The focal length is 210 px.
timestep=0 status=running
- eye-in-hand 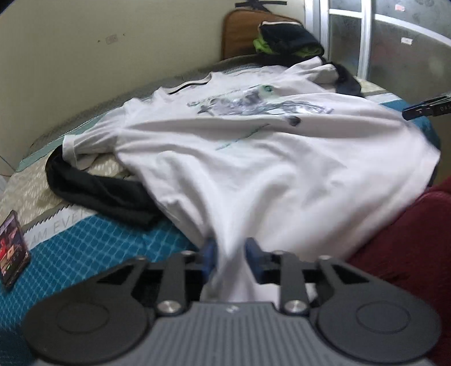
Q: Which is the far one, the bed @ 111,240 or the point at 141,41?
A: The point at 141,41.
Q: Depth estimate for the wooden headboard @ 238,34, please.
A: 0.605 m.
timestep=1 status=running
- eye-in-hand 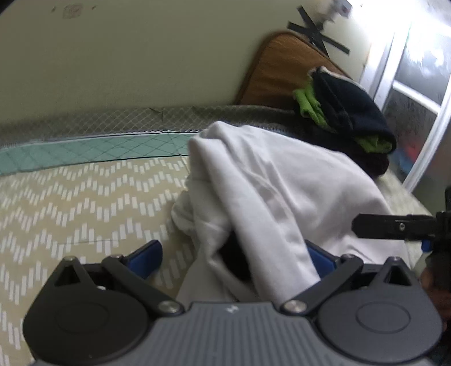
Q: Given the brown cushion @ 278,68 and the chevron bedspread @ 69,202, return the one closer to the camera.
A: The chevron bedspread.
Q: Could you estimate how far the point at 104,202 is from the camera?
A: 0.189 m.
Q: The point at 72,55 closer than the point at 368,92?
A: Yes.
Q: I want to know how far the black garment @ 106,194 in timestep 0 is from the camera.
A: 0.241 m.
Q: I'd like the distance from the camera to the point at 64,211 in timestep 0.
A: 0.237 m.
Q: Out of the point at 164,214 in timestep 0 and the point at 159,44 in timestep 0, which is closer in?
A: The point at 164,214 in timestep 0.
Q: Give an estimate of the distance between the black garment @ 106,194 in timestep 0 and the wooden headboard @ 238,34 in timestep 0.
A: 0.664 m.
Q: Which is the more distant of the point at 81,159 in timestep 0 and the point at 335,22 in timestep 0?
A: The point at 335,22 in timestep 0.
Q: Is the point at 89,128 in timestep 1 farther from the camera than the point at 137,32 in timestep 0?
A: No.
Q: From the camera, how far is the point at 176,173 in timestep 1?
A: 0.253 m.
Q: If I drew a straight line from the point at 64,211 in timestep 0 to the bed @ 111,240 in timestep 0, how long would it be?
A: 0.115 m.
